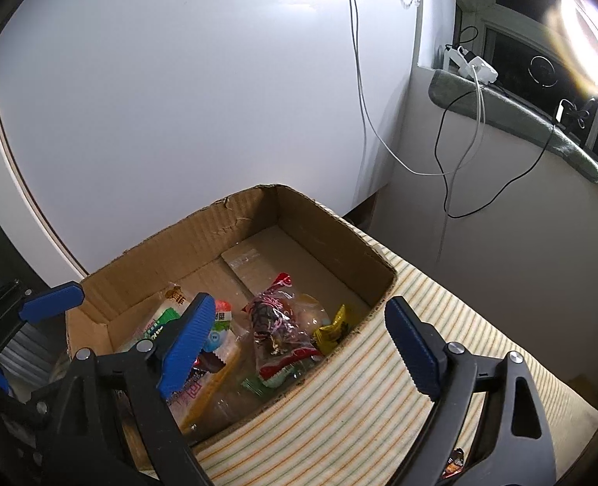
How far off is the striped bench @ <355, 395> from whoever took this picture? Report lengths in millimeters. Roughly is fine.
164 millimetres
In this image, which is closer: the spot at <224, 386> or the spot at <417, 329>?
the spot at <417, 329>
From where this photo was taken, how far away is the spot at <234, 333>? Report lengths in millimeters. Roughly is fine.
162 millimetres
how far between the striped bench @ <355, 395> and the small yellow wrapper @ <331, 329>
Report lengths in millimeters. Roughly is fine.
62 millimetres
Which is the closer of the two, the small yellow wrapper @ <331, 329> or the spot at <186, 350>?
the spot at <186, 350>
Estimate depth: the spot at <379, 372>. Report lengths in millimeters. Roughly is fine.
176 millimetres
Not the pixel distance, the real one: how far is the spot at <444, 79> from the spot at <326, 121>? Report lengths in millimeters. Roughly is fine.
291 millimetres
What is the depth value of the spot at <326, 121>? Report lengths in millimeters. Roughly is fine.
301 millimetres
